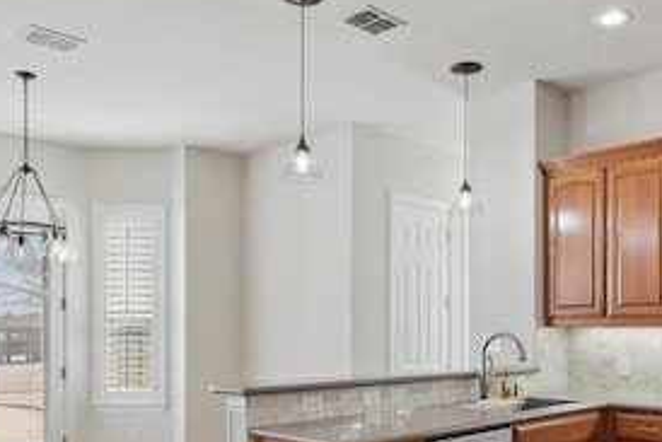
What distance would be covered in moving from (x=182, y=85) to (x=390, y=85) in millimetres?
1347

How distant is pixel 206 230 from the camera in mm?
6646

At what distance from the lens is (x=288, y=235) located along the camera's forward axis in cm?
636

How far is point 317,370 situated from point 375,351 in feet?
1.70

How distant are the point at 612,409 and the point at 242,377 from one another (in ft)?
12.4

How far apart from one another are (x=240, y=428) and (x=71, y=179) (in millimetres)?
4179

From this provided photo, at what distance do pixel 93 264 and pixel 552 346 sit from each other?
13.4 ft

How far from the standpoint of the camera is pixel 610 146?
4.44 metres

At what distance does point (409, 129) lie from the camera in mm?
6049

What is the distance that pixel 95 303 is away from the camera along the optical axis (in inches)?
257

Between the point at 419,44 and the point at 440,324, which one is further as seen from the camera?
the point at 440,324

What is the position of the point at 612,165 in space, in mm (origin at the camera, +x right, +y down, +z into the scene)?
(1652, -315, 4214)

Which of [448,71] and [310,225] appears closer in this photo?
[448,71]

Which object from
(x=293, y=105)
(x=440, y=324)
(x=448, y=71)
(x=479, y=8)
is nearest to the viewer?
(x=479, y=8)

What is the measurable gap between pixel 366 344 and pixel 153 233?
223 centimetres

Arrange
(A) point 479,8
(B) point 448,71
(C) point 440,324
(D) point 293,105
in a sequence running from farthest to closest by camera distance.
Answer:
1. (C) point 440,324
2. (D) point 293,105
3. (B) point 448,71
4. (A) point 479,8

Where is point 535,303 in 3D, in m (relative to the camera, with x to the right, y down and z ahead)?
(1.27, 0.51, 4.38)

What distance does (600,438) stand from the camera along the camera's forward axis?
3772mm

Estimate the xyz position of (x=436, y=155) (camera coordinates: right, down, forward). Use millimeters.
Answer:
(958, -557, 6605)

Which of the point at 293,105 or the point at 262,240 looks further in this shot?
the point at 262,240

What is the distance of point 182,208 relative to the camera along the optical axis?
6544 millimetres

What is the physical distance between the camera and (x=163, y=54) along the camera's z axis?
445 centimetres

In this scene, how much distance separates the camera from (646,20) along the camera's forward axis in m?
3.73
